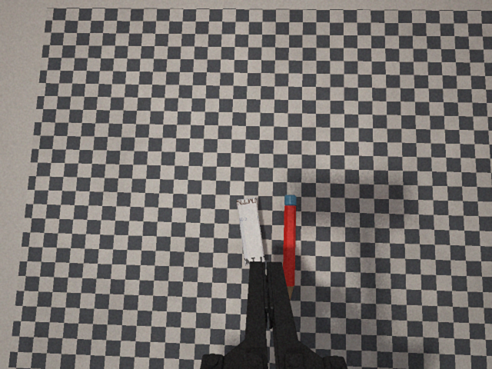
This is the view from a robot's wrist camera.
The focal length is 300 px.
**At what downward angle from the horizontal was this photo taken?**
84°

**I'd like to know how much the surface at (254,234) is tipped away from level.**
0°

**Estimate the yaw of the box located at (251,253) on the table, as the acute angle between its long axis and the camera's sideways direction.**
82°

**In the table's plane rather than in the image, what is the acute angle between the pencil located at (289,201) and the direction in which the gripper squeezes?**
89°

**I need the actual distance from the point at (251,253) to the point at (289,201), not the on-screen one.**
2 inches

